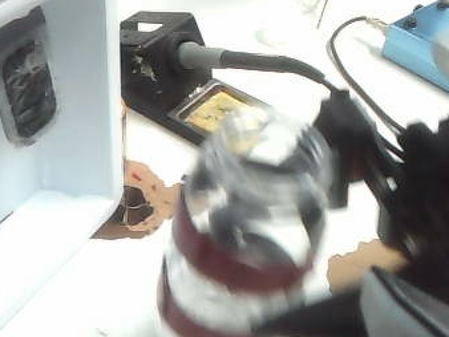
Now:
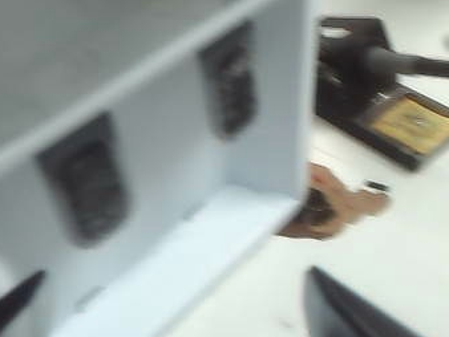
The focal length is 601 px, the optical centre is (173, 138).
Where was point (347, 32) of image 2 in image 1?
[159, 27]
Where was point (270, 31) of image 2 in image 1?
[66, 26]
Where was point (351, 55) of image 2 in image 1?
[163, 49]
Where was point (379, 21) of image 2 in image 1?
[190, 16]
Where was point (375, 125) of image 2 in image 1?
[189, 118]
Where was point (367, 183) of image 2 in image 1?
[182, 177]
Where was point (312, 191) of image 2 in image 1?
[129, 189]
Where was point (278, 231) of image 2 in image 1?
[93, 234]
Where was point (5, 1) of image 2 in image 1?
out of view
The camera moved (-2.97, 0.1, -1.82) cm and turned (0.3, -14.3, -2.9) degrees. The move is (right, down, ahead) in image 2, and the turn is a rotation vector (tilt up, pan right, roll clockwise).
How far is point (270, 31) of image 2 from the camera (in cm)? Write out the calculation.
Same point in image 1: (66, 26)
Lens distortion: small
With the camera's turn undone = (66, 26) rotated by (-0.3, 14.3, 2.9) degrees = (223, 29)
Parallax in x = 223 - 270 = -47 px
Pixels from centre = 223 - 173 = 50 px
Depth = (focal length · move right - pixels from centre · move ahead) / parallax = (601 · (-2.97) - 50 · (-1.82)) / (-47) = (-1784.97 - (-91)) / (-47) = -1693.97 / (-47) = 36.0 cm
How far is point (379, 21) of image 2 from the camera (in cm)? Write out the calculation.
Same point in image 1: (190, 16)
Lens distortion: small
With the camera's turn undone = (190, 16) rotated by (-0.3, 14.3, 2.9) degrees = (351, 19)
Parallax in x = 351 - 379 = -28 px
Pixels from centre = 351 - 173 = 178 px
Depth = (focal length · move right - pixels from centre · move ahead) / parallax = (601 · (-2.97) - 178 · (-1.82)) / (-28) = (-1784.97 - (-323.96)) / (-28) = -1461.01 / (-28) = 52.2 cm
